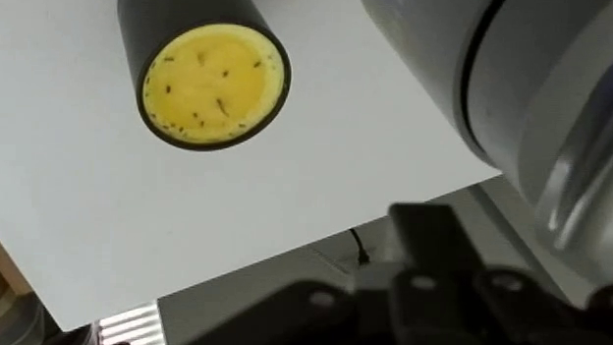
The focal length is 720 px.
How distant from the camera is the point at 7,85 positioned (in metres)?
0.476

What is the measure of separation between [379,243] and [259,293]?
0.206 metres

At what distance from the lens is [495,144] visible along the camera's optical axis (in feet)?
0.790

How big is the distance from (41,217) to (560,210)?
1.468ft

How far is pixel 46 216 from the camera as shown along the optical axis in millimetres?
559

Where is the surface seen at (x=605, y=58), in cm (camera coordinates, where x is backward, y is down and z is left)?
(-20.5, -3.2, -8.5)

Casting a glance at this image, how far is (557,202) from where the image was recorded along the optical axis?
0.210 metres

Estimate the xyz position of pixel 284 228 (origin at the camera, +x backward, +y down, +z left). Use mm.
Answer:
(-655, 51, 20)

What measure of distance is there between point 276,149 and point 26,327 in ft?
1.125

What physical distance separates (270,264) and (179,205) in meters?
0.581

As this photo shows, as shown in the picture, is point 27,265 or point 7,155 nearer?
point 7,155

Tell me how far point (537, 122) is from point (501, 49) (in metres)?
0.027

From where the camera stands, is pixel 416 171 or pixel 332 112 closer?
pixel 332 112

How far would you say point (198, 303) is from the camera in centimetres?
114.3

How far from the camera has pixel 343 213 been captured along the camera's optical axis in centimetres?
66.6

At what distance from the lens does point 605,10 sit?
0.650ft

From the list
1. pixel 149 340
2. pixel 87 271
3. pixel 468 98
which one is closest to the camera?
pixel 468 98

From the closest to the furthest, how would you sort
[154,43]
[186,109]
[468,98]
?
[468,98], [154,43], [186,109]

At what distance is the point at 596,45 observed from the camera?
204mm

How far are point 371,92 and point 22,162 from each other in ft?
0.892

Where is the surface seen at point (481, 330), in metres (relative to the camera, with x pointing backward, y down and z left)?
(-0.120, 0.026, -0.029)

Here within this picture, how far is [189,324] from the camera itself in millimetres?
1123

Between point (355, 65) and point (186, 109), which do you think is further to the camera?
point (355, 65)
